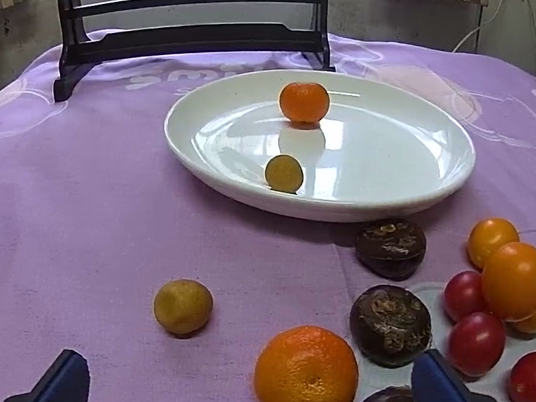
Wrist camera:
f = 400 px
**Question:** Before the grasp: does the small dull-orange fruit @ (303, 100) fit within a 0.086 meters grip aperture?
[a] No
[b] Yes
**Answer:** b

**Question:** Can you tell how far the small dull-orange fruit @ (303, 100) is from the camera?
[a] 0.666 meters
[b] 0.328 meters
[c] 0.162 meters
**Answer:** b

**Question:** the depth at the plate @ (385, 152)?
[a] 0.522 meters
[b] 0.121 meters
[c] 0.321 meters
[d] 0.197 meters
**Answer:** c

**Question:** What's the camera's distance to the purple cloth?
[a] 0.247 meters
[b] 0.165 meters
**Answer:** a

